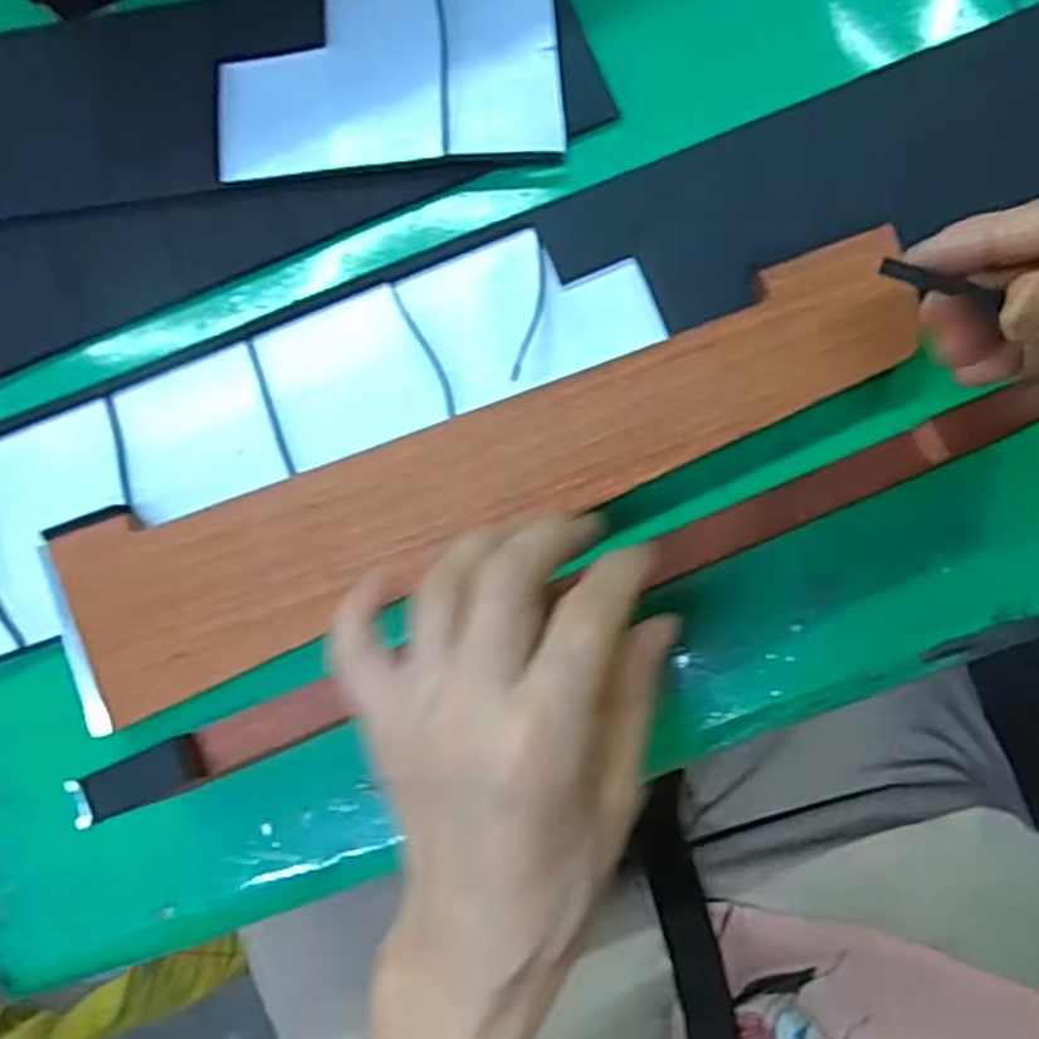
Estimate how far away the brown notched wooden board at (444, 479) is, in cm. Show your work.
Endpoints: (65, 644), (921, 326)
Actual span ≈ 34.9 cm
Apparent span = √((921 - 65)² + (644 - 326)²) = 913 px
Focal length ≈ 900 px
Distance from the camera = focal length · actual span / apparent span = 900 · 34.9 / 913 = 34.4 cm
